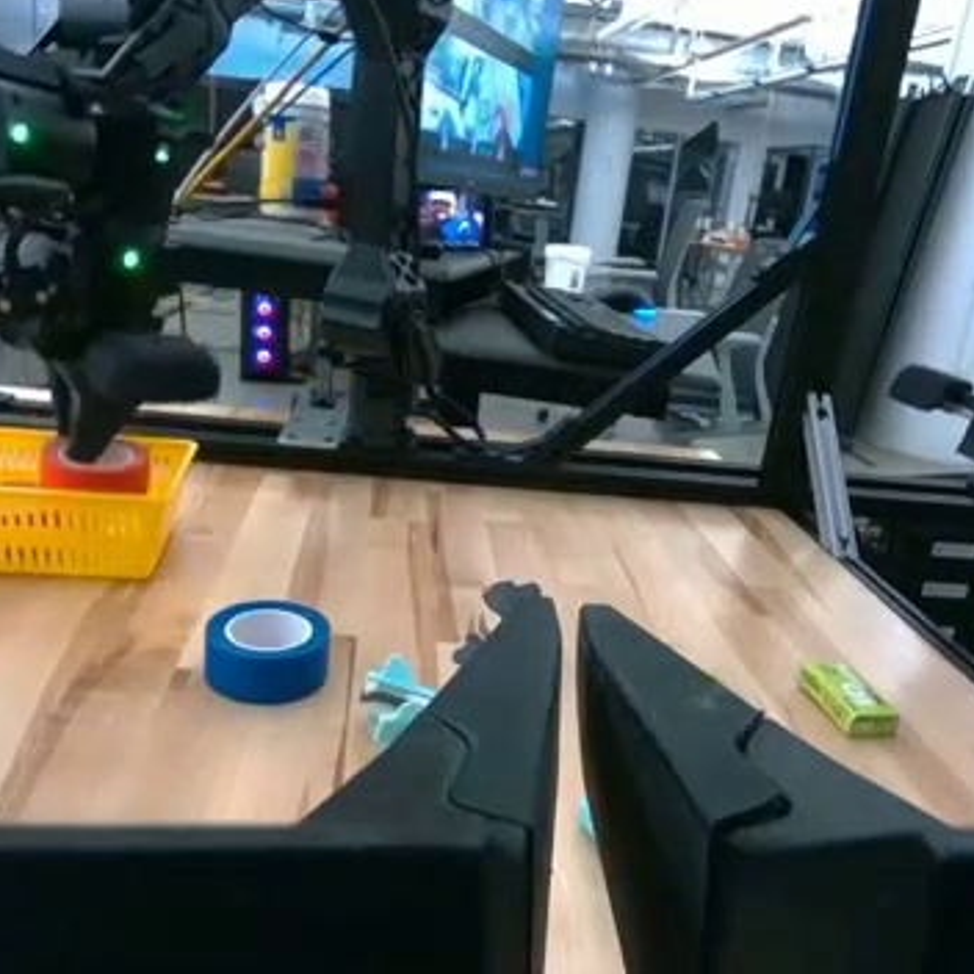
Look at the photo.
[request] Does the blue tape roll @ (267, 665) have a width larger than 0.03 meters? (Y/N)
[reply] Y
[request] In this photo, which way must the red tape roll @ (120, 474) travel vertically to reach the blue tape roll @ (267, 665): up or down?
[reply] Down
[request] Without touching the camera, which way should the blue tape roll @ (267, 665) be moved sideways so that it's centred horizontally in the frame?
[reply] Right
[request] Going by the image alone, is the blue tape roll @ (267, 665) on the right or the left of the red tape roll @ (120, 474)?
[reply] Right
